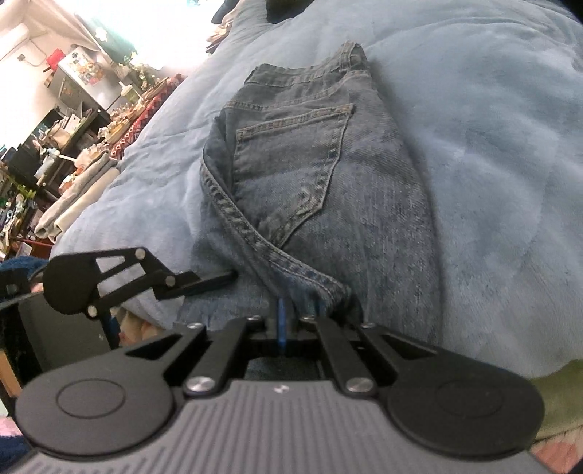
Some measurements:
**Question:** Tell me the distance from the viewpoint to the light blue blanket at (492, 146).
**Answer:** The camera is 0.125 meters from the light blue blanket at (492, 146).

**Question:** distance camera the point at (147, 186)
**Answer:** It's about 0.398 meters away.

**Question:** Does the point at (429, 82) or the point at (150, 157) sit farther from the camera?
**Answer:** It would be the point at (150, 157).

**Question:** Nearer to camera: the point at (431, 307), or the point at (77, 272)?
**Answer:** The point at (431, 307), by the look of it.

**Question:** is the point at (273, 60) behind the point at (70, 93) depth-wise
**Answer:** no

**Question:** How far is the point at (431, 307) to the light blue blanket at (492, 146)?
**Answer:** About 0.110 meters apart.

